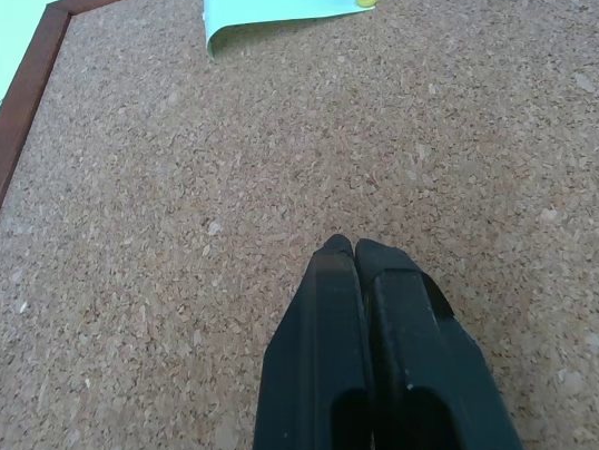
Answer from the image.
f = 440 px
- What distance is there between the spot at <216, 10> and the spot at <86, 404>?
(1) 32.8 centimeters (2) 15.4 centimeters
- 2
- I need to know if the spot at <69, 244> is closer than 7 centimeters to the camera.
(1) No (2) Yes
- 1
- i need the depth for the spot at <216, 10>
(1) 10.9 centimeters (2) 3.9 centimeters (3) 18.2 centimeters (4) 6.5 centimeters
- 3
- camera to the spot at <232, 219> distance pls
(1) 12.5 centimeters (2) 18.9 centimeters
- 1
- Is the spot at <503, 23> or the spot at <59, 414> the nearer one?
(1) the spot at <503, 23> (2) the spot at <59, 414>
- 2
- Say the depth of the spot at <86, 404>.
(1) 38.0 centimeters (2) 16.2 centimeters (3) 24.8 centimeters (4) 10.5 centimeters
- 4
